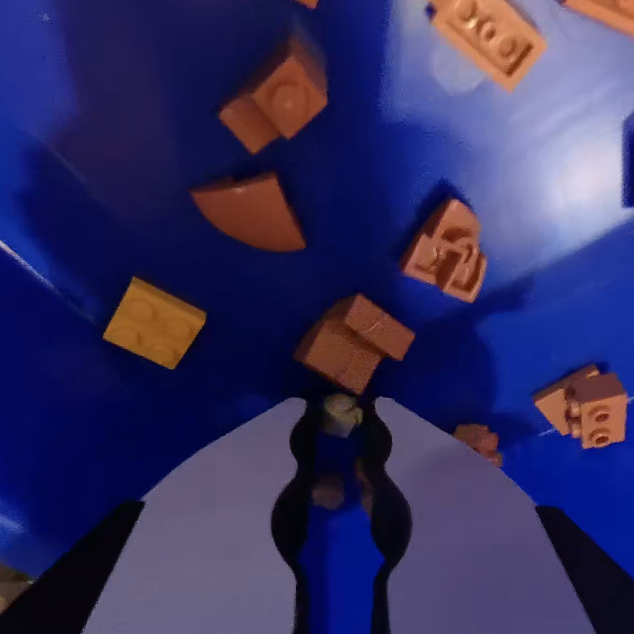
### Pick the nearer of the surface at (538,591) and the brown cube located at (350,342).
Should be the surface at (538,591).

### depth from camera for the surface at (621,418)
Depth: 13.0cm.

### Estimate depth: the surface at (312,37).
The depth is 10.0cm.

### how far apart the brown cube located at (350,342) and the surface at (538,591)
Looks like 6.6cm.

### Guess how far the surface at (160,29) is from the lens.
It's about 10.0cm away.

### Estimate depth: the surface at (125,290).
That's 12.8cm.

